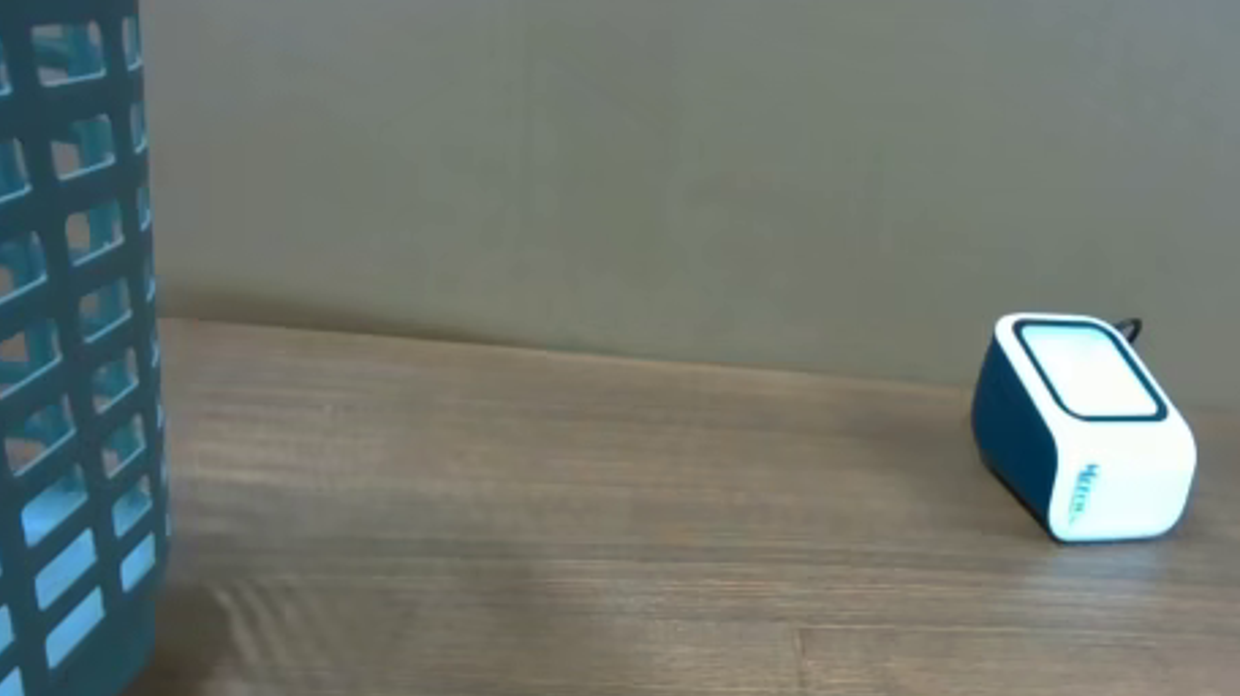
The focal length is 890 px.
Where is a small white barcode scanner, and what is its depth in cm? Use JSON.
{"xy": [1080, 428], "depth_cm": 45.7}
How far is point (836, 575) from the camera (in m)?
0.423
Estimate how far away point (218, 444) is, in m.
0.457
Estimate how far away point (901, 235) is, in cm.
59.2
